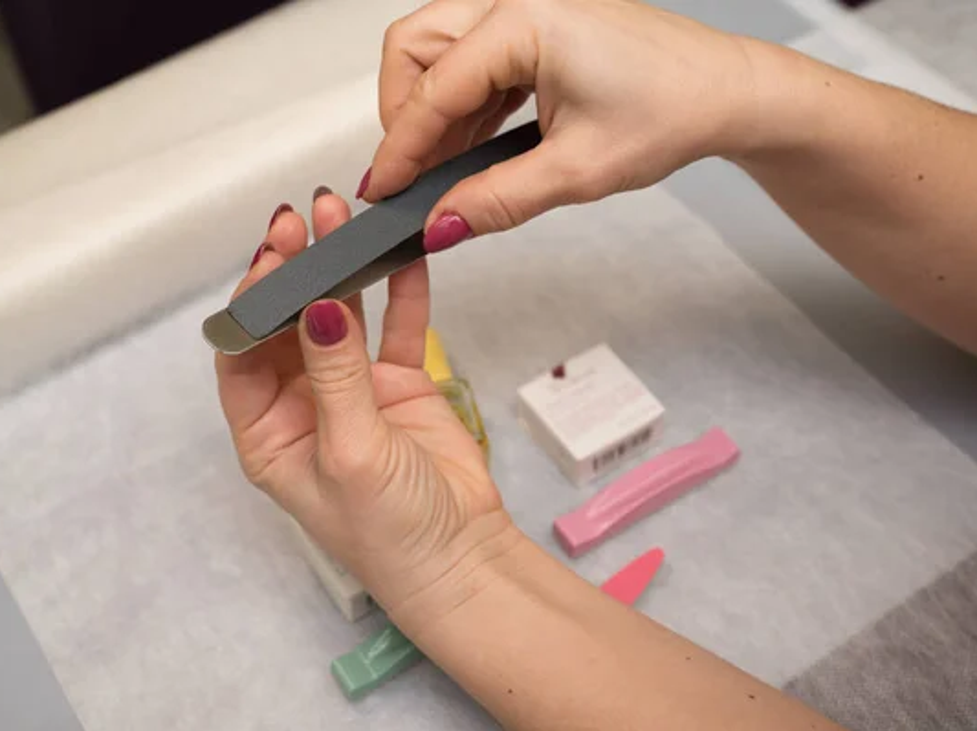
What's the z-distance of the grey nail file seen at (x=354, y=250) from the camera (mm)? That's 597 mm.
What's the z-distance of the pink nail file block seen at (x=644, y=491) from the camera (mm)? That's 696 mm.
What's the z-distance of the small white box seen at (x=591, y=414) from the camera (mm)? That's 704 mm.
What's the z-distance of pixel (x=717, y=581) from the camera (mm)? That's 686 mm.
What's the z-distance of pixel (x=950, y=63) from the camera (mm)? That's 858 mm.
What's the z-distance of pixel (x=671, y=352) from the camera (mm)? That's 751 mm.
